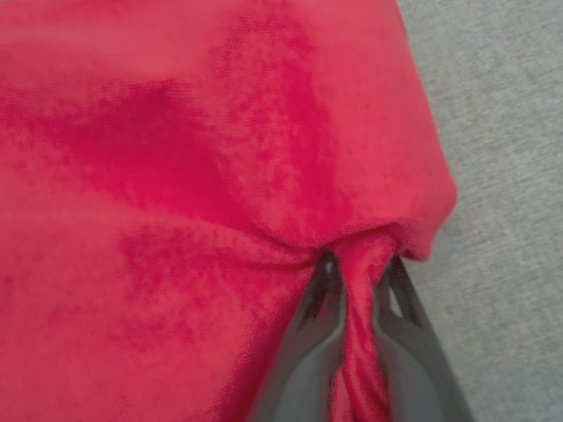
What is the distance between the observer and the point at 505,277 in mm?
117

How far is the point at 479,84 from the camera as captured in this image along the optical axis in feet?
0.47

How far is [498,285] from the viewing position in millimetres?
116

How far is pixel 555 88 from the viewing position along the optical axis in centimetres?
14.0

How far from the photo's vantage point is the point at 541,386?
105mm

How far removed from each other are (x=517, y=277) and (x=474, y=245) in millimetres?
15

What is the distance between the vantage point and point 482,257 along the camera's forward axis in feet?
0.39

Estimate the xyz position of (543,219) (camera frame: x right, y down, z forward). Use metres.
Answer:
(0.077, 0.002, 0.122)

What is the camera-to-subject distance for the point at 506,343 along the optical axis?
0.11 m

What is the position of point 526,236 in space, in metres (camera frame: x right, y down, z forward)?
(0.071, 0.007, 0.120)

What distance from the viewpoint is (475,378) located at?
0.11m

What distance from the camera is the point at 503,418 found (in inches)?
4.07

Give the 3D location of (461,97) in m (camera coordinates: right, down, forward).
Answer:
(0.060, -0.038, 0.143)
